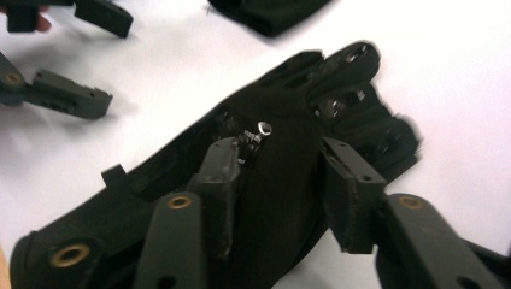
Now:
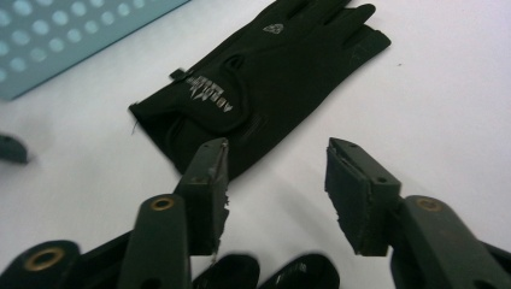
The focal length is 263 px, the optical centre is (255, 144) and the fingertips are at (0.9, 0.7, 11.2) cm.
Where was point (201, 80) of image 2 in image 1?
out of view
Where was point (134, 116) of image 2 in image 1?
[208, 1]
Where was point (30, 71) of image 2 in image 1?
out of view
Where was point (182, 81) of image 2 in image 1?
out of view
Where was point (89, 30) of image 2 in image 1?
out of view
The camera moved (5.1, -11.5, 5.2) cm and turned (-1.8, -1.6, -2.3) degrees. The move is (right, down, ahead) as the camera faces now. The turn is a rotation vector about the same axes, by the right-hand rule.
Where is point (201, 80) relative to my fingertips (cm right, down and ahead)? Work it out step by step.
Match in image 1: out of view, so can't triangulate
Depth by eye ≈ 16.8 cm
Right of the camera = (x - centre x) * depth / focal length = (201 - 255) * 16.8 / 263 = -3.4 cm
Down from the camera = (y - centre y) * depth / focal length = (80 - 144) * 16.8 / 263 = -4.1 cm
From the fingertips = (right, down, depth) - fingertips = (-3.4, -4.1, 16.8) - (0.9, 0.7, 11.2) = (-4.3, -4.8, 5.6) cm
Between the fingers? no
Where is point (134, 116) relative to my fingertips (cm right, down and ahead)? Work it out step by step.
Match in image 1: (208, 1)
Lens distortion: small
Corrected for the turn = (208, 1) rotated by (1.8, 1.6, 2.3) degrees = (221, -11)
Parallax in y = -11 - 116 = -127 px
Pixels from centre = -11 - 144 = -155 px
Depth = (focal length * move down - pixels from centre * move ahead) / parallax = (263 * (-11.5) - (-155) * 5.2) / (-127) = (-3024.5 - (-806)) / (-127) = -2218.5 / (-127) = 17.5 cm
Right of the camera = (x - centre x) * depth / focal length = (134 - 255) * 17.5 / 263 = -8.1 cm
Down from the camera = (y - centre y) * depth / focal length = (116 - 144) * 17.5 / 263 = -1.9 cm
From the fingertips = (right, down, depth) - fingertips = (-8.1, -1.9, 17.5) - (0.9, 0.7, 11.2) = (-9.0, -2.6, 6.3) cm
Between the fingers? no
